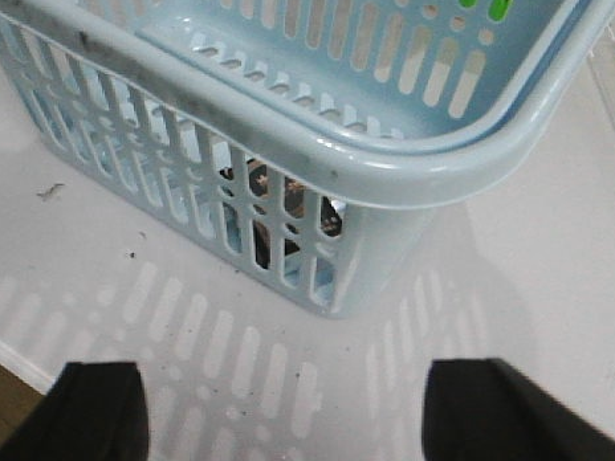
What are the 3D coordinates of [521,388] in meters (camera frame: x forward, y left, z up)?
(0.098, -0.031, -0.023)

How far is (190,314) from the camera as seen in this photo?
38.1 centimetres

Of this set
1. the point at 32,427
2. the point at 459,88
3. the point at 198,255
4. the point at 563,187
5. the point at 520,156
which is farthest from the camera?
the point at 563,187

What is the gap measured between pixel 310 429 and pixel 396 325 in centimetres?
8.2

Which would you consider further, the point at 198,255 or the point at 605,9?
the point at 198,255

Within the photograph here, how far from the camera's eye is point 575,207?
0.45 metres

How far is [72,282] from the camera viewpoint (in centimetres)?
38.5

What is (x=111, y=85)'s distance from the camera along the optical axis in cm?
30.2

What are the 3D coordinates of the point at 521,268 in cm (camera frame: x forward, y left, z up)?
(42.0, -13.4, -2.4)

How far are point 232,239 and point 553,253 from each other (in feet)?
0.68

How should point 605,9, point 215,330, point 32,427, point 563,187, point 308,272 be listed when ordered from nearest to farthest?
point 32,427, point 605,9, point 308,272, point 215,330, point 563,187

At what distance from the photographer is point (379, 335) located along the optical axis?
386 millimetres

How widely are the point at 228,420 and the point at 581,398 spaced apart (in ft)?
0.65

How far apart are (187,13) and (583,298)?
0.35 metres

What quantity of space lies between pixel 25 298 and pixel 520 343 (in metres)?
0.29

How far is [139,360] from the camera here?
1.193ft

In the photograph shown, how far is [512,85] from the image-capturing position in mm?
240

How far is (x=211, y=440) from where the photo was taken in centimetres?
34.4

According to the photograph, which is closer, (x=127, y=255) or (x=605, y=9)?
(x=605, y=9)

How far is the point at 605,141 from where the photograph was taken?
48.5 cm

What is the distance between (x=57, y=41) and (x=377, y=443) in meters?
0.25

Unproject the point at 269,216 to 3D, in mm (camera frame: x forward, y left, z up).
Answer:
(310, 18, 7)
